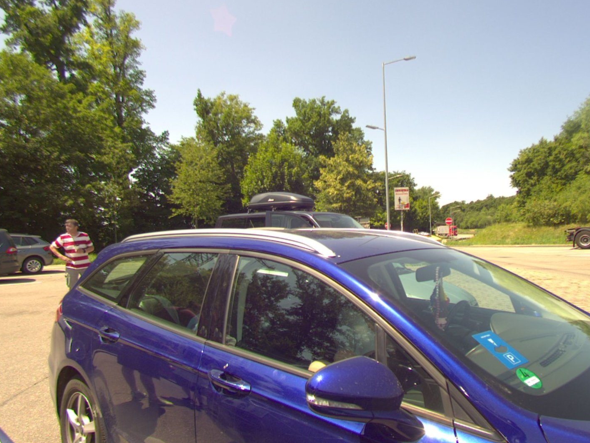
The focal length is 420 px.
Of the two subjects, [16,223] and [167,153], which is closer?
[16,223]

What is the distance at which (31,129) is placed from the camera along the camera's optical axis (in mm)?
29795

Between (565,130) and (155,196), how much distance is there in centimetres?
4616

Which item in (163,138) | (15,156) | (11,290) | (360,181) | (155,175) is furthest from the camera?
(163,138)

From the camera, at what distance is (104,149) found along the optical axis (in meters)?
29.4

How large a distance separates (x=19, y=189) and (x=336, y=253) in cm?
2858

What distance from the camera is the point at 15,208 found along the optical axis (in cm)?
2533

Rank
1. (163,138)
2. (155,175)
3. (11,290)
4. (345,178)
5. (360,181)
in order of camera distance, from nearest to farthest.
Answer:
(11,290)
(360,181)
(345,178)
(155,175)
(163,138)

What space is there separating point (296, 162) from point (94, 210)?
16057 millimetres

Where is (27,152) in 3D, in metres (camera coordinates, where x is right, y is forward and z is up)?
(-15.86, 26.05, 3.99)

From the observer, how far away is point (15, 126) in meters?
26.6

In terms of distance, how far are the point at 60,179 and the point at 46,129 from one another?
3306 mm

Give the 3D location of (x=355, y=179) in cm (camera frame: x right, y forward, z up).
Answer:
(359, 2426, 240)

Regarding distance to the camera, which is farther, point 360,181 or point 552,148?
point 552,148

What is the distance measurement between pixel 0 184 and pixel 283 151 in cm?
1941

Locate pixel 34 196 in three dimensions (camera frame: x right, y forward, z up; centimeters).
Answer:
(-1504, 2534, 141)

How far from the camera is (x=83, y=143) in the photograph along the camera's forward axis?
2944 centimetres

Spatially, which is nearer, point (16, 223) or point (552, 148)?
point (16, 223)

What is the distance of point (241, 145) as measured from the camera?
49.1m

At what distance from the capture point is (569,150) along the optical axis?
45680mm

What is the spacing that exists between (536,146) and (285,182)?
32.7 meters

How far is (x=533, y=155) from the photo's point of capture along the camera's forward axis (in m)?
46.1

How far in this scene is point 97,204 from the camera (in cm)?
2934
